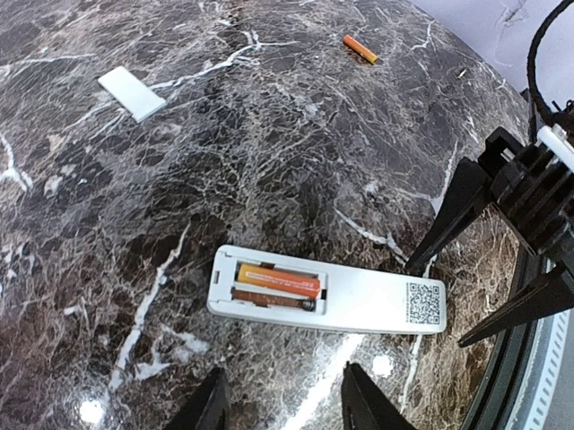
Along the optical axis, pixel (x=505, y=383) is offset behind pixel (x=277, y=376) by 0.030 meters.
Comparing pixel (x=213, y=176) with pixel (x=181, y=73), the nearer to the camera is pixel (x=213, y=176).
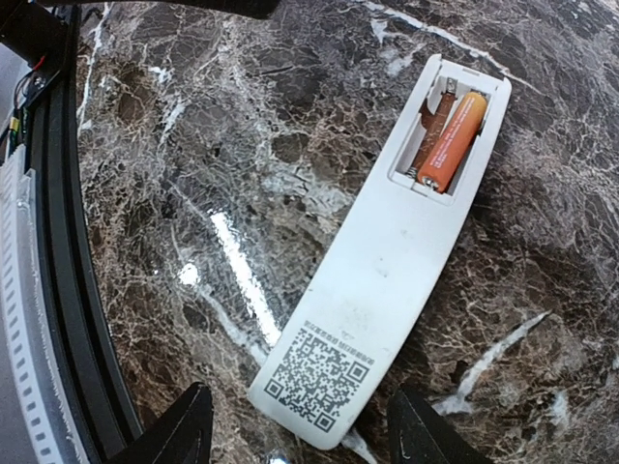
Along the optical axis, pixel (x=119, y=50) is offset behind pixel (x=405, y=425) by 0.142 meters.
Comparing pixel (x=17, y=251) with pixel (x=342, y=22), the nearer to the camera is pixel (x=342, y=22).
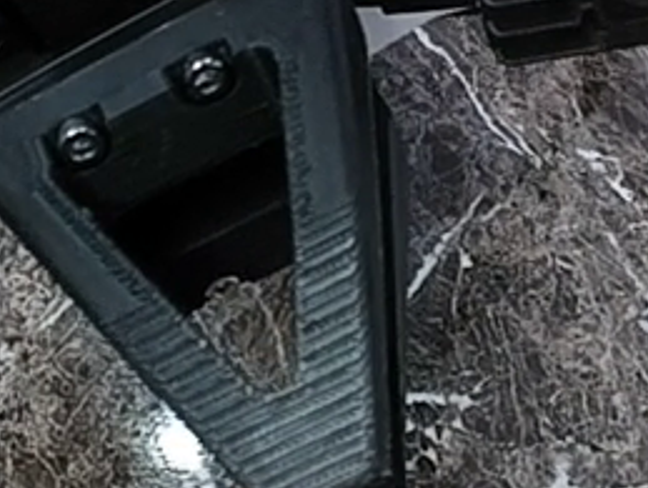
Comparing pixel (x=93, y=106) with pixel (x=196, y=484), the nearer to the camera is pixel (x=93, y=106).
